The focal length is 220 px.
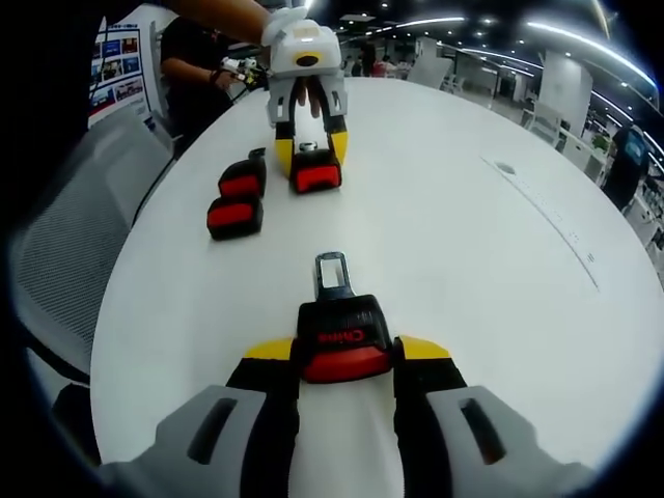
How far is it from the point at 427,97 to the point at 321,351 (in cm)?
97.1

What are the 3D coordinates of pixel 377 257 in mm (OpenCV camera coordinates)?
(27, 8, 156)

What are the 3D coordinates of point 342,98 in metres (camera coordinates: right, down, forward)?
(0.004, -0.179, 0.223)

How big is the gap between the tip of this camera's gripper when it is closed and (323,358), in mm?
32

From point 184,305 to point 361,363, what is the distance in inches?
5.16

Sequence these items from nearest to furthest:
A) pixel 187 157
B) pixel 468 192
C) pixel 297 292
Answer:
pixel 297 292, pixel 468 192, pixel 187 157

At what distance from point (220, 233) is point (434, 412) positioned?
190 millimetres

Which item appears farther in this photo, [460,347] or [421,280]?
[421,280]

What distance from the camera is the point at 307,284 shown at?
0.466ft

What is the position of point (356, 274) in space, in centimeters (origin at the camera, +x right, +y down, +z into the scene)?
(1.1, 1.9, 14.7)

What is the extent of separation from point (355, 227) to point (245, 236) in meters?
0.093

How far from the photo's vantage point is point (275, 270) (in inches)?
5.93

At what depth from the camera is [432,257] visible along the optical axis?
0.154 m

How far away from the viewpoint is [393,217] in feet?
0.605

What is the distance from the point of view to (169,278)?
0.145 meters

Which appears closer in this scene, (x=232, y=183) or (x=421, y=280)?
(x=421, y=280)

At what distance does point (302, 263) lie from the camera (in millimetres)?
154

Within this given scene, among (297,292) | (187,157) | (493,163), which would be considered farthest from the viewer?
(187,157)

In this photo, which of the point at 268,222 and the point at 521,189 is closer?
the point at 268,222

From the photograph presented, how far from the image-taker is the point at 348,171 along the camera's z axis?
0.239 metres

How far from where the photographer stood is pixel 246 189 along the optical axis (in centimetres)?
19.8

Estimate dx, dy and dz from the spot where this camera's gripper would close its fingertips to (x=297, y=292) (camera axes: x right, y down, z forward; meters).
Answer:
(-0.031, -0.032, 0.013)

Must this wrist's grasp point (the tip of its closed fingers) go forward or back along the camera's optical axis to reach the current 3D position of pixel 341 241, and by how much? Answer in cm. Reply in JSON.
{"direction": "forward", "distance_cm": 4.2}

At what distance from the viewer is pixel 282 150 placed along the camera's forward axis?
0.232 m

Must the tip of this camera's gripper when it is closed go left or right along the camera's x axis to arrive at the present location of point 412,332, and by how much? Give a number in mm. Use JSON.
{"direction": "right", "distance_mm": 39}

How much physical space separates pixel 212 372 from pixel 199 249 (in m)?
0.110

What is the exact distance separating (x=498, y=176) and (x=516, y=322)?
0.228m
